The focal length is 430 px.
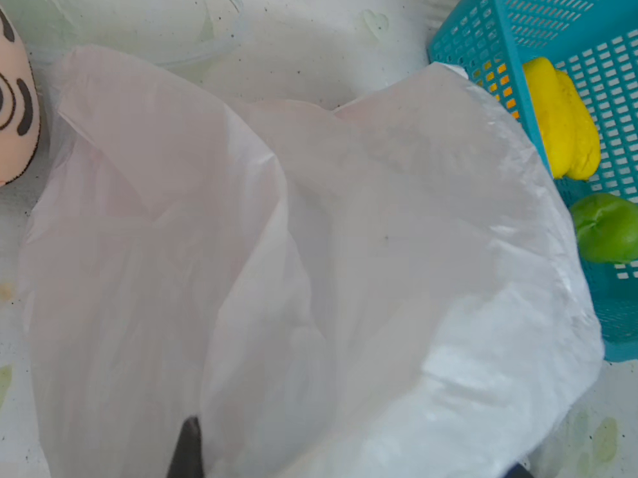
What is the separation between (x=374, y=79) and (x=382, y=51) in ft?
0.125

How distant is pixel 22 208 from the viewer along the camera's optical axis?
25.5 cm

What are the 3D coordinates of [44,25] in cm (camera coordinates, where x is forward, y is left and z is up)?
(28.6, 21.2, 15.6)

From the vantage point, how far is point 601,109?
613 mm

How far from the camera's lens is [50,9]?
0.952 ft

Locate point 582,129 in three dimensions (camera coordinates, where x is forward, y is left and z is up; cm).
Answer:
(56.9, -28.4, 12.0)

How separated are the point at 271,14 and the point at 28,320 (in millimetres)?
346

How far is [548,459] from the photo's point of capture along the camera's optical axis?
1.603 ft

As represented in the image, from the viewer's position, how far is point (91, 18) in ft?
1.011

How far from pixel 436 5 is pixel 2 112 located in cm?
50.4

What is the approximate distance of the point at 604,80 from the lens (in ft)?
1.993

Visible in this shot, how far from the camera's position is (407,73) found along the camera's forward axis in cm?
50.0

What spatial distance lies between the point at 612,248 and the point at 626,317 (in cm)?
8.5

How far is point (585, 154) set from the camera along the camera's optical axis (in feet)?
1.878

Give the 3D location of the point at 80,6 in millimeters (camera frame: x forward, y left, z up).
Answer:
(304, 191, 177)

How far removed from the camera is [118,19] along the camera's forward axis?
0.320 metres
